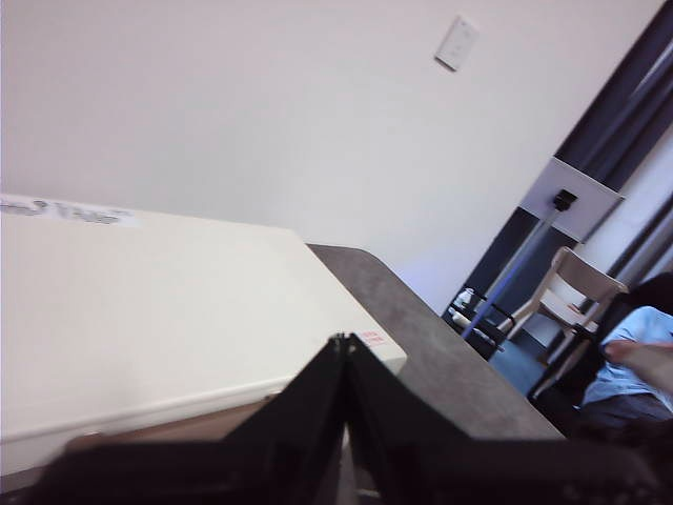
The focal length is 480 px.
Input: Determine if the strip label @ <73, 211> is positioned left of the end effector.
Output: Yes
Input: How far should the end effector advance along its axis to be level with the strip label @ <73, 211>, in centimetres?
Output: 23
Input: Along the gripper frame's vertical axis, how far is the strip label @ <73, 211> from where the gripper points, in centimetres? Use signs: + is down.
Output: 2
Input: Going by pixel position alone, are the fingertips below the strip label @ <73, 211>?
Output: Yes
